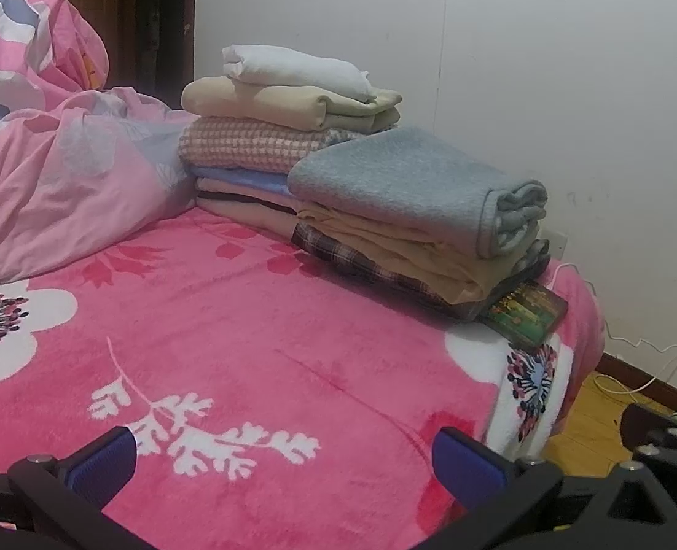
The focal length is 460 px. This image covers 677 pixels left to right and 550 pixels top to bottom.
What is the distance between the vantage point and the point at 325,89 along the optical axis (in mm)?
569

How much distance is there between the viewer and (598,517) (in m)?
0.063

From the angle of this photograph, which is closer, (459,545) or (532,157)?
(459,545)

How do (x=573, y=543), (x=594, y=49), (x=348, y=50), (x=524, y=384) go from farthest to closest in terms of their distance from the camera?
(x=348, y=50)
(x=594, y=49)
(x=524, y=384)
(x=573, y=543)

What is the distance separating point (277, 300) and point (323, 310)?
0.168ft

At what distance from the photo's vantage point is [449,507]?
0.279m

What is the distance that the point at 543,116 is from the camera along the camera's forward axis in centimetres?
121.0

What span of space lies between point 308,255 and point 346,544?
1.361ft

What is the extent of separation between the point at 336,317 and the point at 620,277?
44.29 inches

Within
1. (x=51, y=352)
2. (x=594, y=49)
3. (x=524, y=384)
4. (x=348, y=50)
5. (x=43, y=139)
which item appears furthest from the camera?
(x=348, y=50)

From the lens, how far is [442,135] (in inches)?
55.56

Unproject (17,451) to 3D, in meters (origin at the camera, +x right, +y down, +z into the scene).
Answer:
(-0.233, 0.125, 0.257)

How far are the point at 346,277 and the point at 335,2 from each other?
1359 millimetres

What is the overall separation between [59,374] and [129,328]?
9.2 cm

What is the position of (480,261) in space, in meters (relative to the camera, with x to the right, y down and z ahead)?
(0.135, -0.015, 0.425)

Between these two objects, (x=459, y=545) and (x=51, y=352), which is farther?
(x=51, y=352)

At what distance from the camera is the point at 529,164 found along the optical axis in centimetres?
128.3

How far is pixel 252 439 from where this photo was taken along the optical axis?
30.4cm

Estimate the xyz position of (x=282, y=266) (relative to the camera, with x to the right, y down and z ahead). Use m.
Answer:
(-0.069, -0.011, 0.570)

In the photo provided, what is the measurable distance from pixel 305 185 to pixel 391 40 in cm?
117.3

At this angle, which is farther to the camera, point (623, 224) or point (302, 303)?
point (623, 224)

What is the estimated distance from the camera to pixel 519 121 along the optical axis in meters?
1.260

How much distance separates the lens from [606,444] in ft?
3.306
